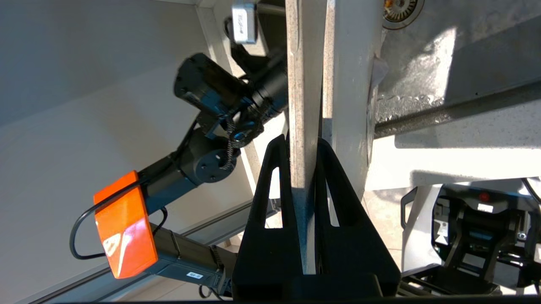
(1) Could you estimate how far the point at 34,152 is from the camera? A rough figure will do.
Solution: That's 0.62m.
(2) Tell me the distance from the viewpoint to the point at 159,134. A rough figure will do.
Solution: Close to 0.79m.
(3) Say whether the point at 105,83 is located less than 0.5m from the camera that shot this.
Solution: no
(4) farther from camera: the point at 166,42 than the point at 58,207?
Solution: yes
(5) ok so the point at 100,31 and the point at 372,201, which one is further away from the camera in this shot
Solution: The point at 372,201, by depth.
